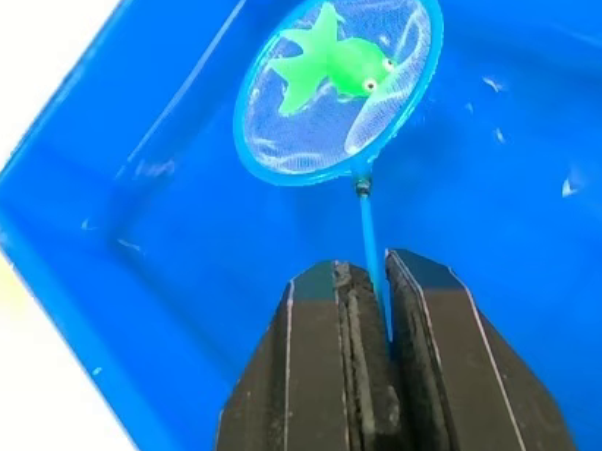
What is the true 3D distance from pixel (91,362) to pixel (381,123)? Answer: Just about 11.8cm.
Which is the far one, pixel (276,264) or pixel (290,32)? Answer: The more distant is pixel (276,264).
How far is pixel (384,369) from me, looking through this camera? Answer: 6.7cm from the camera.
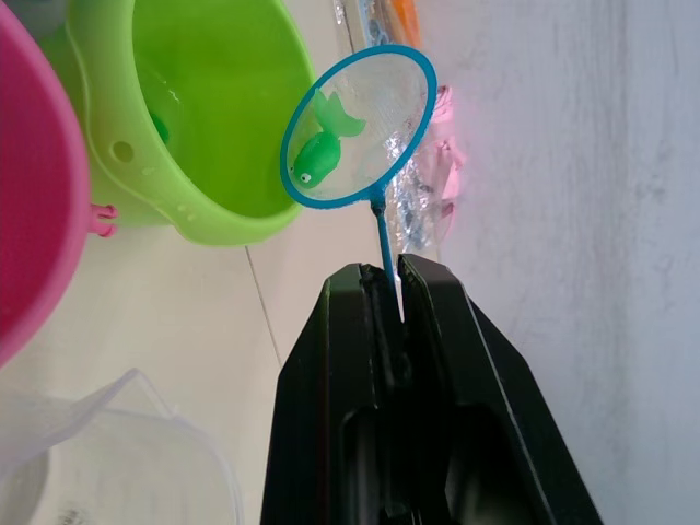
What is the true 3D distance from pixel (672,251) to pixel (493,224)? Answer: Just about 23.6cm.
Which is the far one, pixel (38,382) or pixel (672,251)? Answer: The more distant is pixel (672,251).
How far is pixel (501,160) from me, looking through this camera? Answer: 62.6cm from the camera.
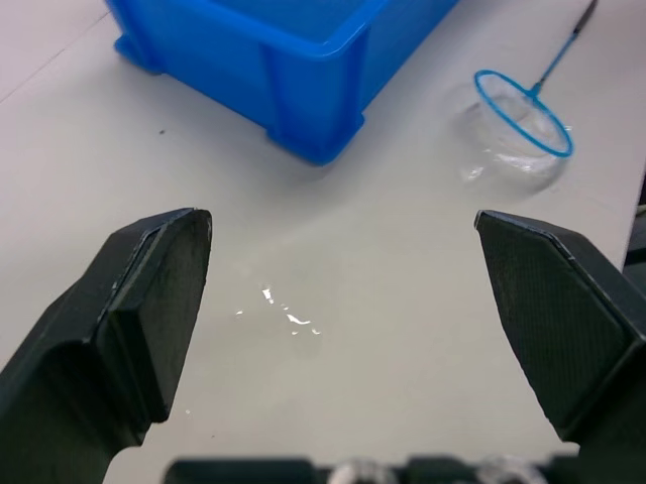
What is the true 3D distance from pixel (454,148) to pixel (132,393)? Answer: Just about 24.1cm.
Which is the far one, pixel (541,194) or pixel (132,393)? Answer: The more distant is pixel (541,194).
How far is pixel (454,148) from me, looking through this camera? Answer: 25.4cm from the camera.
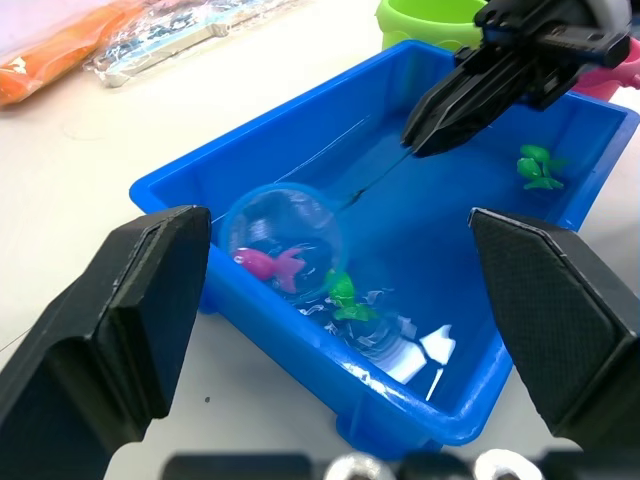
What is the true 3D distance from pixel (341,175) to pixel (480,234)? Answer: Just about 21.3cm.
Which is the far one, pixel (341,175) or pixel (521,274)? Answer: The more distant is pixel (341,175).
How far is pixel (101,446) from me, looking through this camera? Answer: 6.0cm from the camera.
